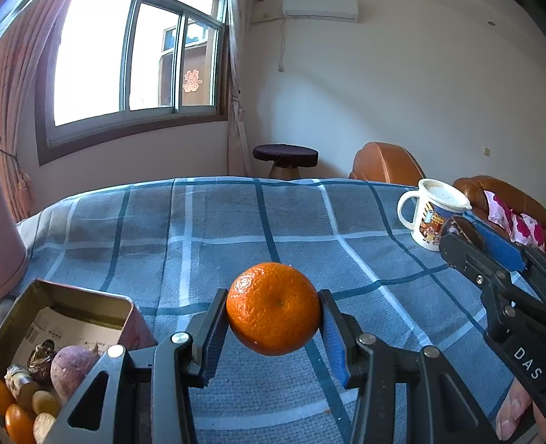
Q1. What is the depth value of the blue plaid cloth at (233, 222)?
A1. about 303 mm

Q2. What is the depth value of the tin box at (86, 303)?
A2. about 140 mm

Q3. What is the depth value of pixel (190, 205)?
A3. about 304 mm

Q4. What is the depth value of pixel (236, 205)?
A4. about 317 mm

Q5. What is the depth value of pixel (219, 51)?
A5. about 1741 mm

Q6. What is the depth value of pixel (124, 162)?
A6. about 1094 mm

